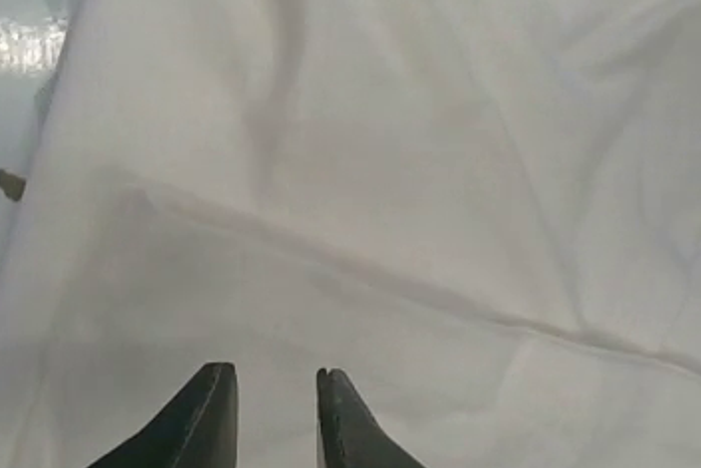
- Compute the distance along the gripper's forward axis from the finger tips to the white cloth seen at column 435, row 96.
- 11.4 centimeters
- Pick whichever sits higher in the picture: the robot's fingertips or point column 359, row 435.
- the robot's fingertips
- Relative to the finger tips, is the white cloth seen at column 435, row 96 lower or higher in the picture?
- higher
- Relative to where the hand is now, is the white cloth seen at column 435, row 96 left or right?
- right
